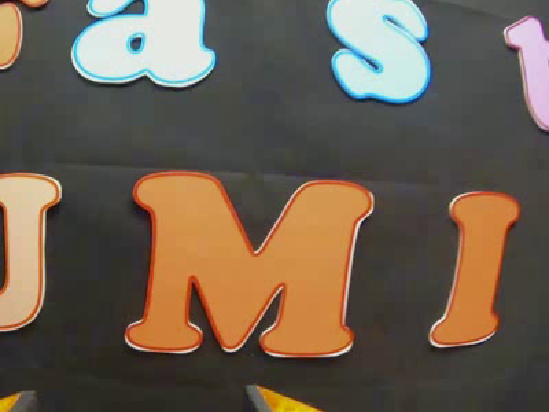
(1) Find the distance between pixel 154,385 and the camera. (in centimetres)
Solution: It's 60.0 centimetres away.
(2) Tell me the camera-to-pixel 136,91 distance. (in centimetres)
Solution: 60.2 centimetres from the camera.
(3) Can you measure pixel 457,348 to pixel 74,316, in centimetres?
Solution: The distance is about 62.4 centimetres.
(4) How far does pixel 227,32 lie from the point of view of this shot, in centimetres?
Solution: That's 62.2 centimetres.
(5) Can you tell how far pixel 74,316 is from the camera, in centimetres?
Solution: Depth: 59.1 centimetres.
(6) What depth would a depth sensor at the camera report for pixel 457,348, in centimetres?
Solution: That's 66.0 centimetres.
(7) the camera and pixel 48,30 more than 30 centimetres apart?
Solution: Yes.
